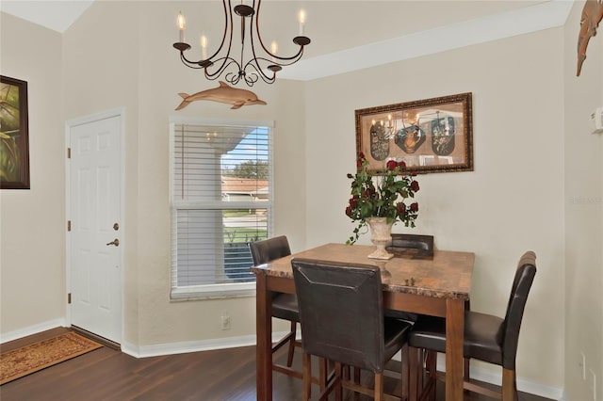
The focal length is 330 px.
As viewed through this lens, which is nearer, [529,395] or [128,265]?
[529,395]

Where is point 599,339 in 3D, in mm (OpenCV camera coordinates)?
(1418, 661, 1581)

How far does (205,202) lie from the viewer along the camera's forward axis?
297cm

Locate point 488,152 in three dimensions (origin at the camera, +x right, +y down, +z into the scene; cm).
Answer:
(138, -36, 246)

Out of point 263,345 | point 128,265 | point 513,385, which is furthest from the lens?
point 128,265

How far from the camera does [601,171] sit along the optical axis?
1.53 metres

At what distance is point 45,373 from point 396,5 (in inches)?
154

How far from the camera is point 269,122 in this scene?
122 inches

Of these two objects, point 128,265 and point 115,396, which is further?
point 128,265

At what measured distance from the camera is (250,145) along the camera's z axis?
308cm

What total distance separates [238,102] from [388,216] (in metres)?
1.69

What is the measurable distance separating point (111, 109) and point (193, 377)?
2.38 m

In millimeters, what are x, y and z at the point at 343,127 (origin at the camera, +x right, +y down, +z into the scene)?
(389, -678, 3088)

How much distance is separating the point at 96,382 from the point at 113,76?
8.23ft

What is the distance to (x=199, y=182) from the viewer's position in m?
2.97

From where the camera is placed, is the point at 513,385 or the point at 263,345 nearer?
the point at 513,385

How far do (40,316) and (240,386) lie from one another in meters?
2.41

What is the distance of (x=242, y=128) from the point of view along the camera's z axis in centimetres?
306

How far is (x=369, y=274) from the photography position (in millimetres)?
1512

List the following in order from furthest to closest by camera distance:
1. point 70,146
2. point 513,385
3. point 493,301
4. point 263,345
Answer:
point 70,146
point 493,301
point 263,345
point 513,385

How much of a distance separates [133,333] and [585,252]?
10.7 ft

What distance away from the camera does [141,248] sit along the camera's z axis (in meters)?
2.82

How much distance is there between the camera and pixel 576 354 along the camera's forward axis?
2.00 meters
